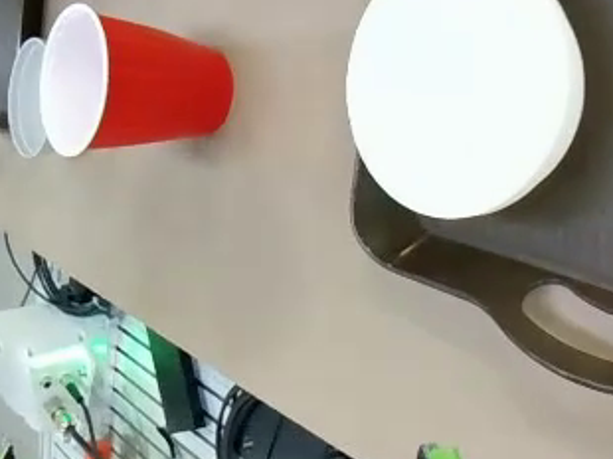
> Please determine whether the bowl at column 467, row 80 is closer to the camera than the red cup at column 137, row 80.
yes
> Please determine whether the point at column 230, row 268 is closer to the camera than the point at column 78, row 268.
yes
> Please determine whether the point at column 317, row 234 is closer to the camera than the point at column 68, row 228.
yes
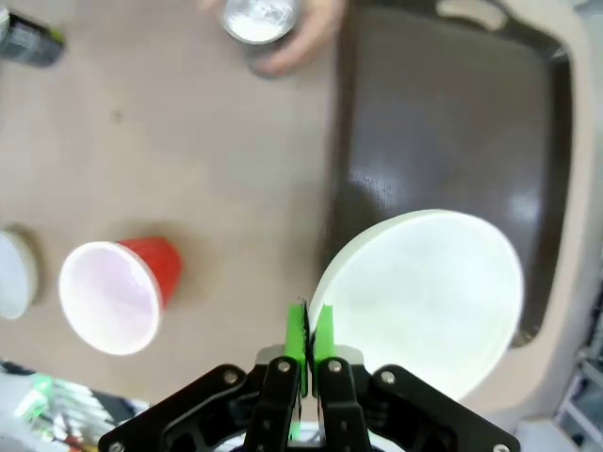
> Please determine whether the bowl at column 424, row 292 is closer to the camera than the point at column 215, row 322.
yes
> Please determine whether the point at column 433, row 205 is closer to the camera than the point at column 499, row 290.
no
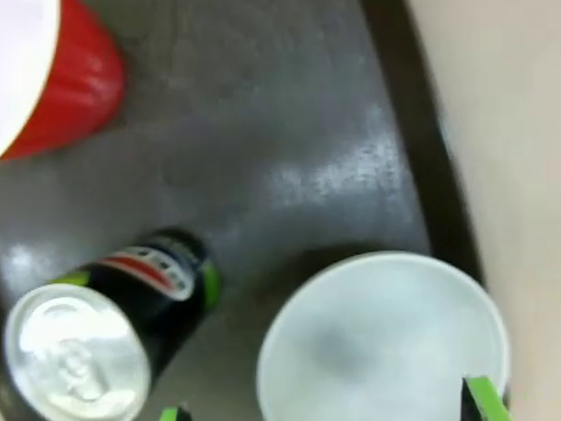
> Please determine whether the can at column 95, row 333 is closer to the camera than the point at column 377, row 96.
yes
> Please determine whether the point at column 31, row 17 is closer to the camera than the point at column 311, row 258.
yes
